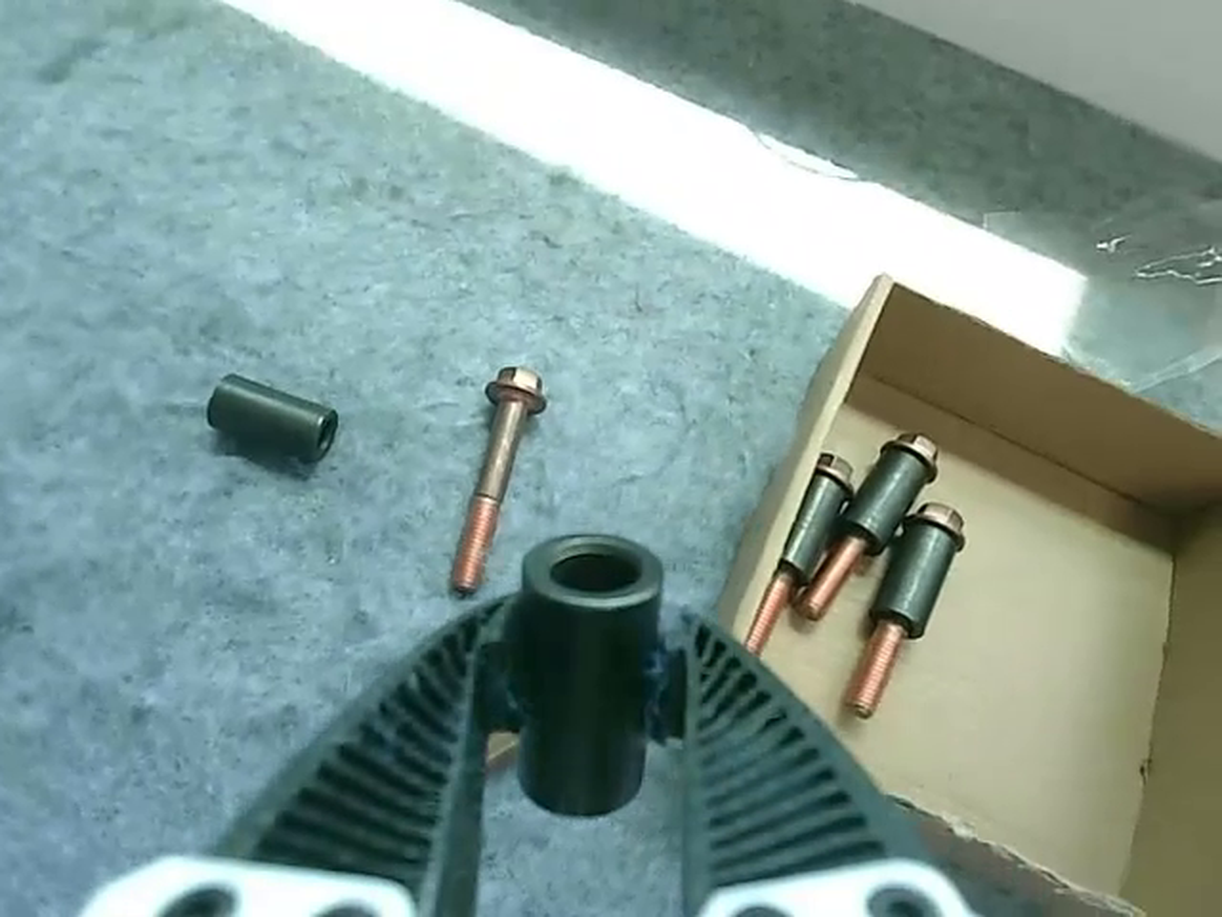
Prompt: teleop here, will the black sleeve at 594,717 fit between the pads at 31 millimetres open? Format: JSON
Response: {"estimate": true}

Prompt: How long does the black sleeve at 594,717 measure from end to end (millimeters)? Format: JSON
Response: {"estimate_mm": 38}

